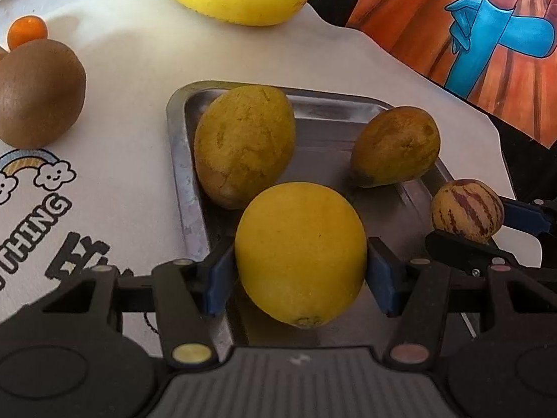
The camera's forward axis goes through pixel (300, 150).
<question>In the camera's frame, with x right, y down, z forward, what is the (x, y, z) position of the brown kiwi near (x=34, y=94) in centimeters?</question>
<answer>-12.9, -2.9, 14.5</answer>
